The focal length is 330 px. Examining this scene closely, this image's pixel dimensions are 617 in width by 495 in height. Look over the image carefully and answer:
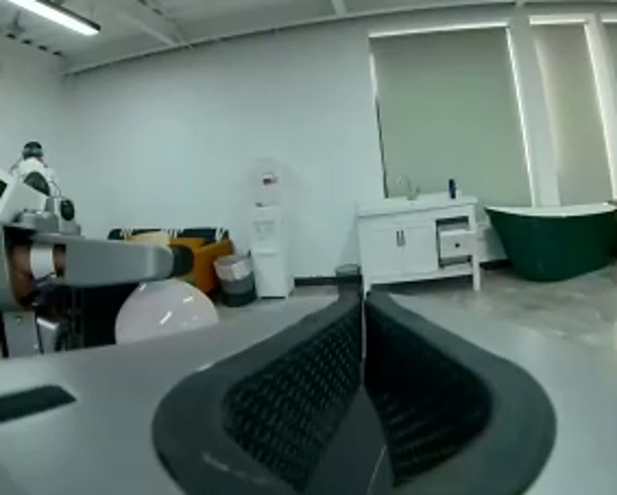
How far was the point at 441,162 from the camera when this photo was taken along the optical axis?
3062 mm

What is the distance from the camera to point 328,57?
2.994 meters

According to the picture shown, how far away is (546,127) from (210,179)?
3620mm

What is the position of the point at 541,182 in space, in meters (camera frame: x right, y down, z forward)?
(2.323, -0.515, 2.766)

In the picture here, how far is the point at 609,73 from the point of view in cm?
226.9

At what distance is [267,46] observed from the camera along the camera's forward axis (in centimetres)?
309.0

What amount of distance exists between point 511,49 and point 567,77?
73.7cm

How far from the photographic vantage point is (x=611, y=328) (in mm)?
1608

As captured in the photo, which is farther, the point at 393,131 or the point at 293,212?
the point at 293,212

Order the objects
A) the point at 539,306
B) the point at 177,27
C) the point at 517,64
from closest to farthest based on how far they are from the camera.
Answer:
1. the point at 539,306
2. the point at 517,64
3. the point at 177,27

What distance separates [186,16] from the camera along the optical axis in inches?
111.18

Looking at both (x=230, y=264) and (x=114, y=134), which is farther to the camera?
(x=114, y=134)

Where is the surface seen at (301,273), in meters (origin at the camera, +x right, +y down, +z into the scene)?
(-0.068, 0.273, 3.552)

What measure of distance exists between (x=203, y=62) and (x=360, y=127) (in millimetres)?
1963

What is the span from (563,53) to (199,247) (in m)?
4.407

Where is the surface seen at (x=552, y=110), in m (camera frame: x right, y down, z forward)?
(2.573, -1.284, 2.649)

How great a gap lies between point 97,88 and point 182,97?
4.518 feet

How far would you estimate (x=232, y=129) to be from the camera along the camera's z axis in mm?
3378

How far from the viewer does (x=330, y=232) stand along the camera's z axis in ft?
11.163

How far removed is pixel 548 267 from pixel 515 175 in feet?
3.499

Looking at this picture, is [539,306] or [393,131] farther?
[393,131]

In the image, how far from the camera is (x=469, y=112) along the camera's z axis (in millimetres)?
2868

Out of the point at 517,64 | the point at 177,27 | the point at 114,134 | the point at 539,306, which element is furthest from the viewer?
the point at 114,134
